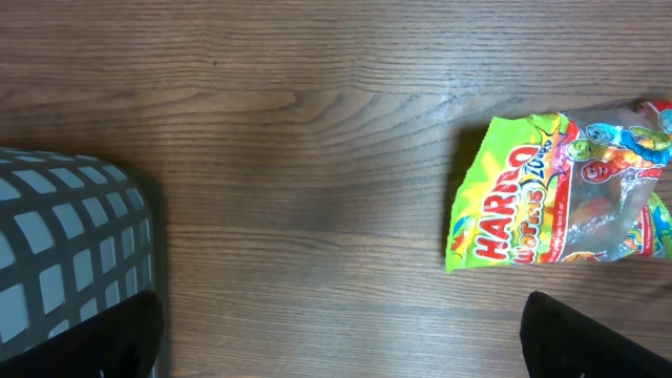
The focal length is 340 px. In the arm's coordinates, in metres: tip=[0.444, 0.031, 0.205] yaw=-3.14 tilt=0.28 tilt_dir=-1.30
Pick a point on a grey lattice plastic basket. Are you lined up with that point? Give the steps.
Grey lattice plastic basket: at (76, 214)
Spot straight below the gripper: (353, 184)
Error right in the image ≈ -0.160 m
Error up in the image ≈ -0.003 m
Image right, in the arm's axes = (cos(yaw), sin(yaw)) = (cos(-3.14), sin(-3.14)) = (-1.000, -0.002)
Image up, in the arm's axes = (-sin(yaw), cos(yaw)) = (0.002, -1.000)
Move = error right × image right + error up × image up = -0.160 × (-1.000, -0.002) + (-0.003) × (0.002, -1.000) = (0.160, 0.003) m
Target = tip + move = (0.444, 0.031) + (0.160, 0.003) = (0.604, 0.034) m
Distance to move = √(0.160² + 0.003²) = 0.160 m
Lined up (within 0.02 m)? 0.160 ≥ 0.02, so no
